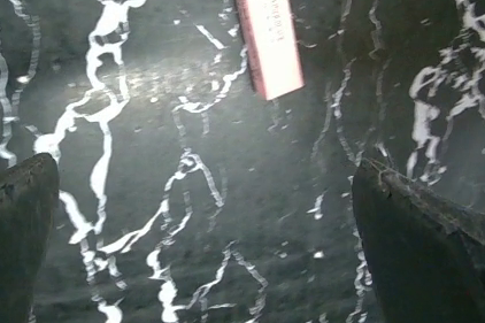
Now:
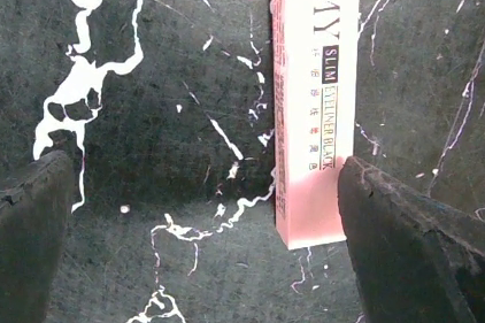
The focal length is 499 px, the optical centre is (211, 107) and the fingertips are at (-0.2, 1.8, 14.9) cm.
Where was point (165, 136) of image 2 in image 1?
[172, 43]
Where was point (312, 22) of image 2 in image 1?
out of view
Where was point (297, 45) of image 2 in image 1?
out of view
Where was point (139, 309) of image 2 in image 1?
[175, 170]
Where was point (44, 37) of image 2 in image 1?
out of view
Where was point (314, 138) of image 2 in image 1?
[269, 23]
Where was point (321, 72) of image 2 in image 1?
out of view
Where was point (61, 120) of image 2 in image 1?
[103, 46]
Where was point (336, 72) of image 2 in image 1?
out of view
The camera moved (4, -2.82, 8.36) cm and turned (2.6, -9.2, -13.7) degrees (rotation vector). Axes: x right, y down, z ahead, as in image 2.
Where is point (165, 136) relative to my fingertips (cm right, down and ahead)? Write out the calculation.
Same point in image 1: (172, 43)
Lens distortion: small
With the camera's turn undone = (172, 43) rotated by (-2.6, 9.2, 13.7) degrees = (265, 68)
Disparity in x = 265 - 165 = 100 px
Pixels from centre = 265 - 211 = 54 px
Depth = (focal length * move right - pixels from centre * move ahead) / disparity = (499 * 4 - 54 * 8.36) / 100 = (1996 - 451.44) / 100 = 1544.56 / 100 = 15.4 cm
Right of the camera = (x - centre x) * depth / focal length = (165 - 211) * 15.4 / 499 = -1.4 cm
Down from the camera = (y - centre y) * depth / focal length = (136 - 107) * 15.4 / 499 = 0.9 cm
Offset = (right, down, depth) - fingertips = (-1.4, 0.9, 15.4) - (-0.2, 1.8, 14.9) = (-1.2, -0.9, 0.5) cm
Would closing now pinch that exact spot? maybe
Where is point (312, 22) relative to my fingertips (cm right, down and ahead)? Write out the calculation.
Same point in image 1: out of view, so can't triangulate
Depth: about 13.5 cm
Right of the camera = (x - centre x) * depth / focal length = (312 - 211) * 13.5 / 499 = 2.7 cm
Down from the camera = (y - centre y) * depth / focal length = (22 - 107) * 13.5 / 499 = -2.3 cm
Offset = (right, down, depth) - fingertips = (2.7, -2.3, 13.5) - (-0.2, 1.8, 14.9) = (2.9, -4.1, -1.4) cm
Would closing now pinch that exact spot? no
